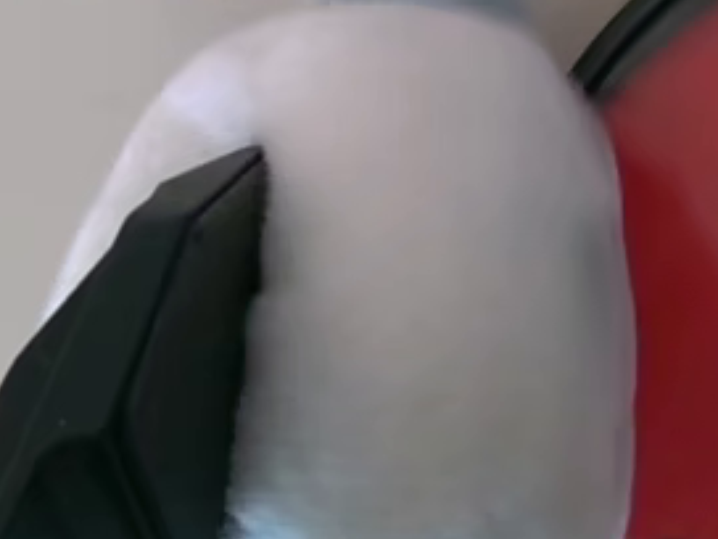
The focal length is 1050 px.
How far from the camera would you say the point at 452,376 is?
0.122 m

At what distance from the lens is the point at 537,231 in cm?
13.1

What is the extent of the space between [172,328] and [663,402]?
0.281 feet

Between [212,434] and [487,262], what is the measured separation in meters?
0.039

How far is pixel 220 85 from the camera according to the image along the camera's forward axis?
140mm

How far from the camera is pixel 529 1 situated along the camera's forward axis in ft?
0.569

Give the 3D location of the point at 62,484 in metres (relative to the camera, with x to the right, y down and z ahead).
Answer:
(-0.022, 0.016, 0.083)

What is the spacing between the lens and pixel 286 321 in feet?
0.406

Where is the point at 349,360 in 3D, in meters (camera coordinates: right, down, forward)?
(-0.001, 0.010, 0.122)

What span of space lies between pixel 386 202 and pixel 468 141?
14 millimetres

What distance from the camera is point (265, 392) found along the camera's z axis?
0.122m

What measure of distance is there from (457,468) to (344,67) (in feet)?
0.175

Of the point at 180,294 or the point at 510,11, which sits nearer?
the point at 180,294

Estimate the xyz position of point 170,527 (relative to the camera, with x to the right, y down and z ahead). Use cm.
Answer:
(-1.5, 2.1, 9.3)

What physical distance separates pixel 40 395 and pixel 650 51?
0.363 feet

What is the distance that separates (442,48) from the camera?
13.8 centimetres

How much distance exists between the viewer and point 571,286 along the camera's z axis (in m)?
0.131

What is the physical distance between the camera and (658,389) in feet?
0.507

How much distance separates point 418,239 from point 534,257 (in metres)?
0.016
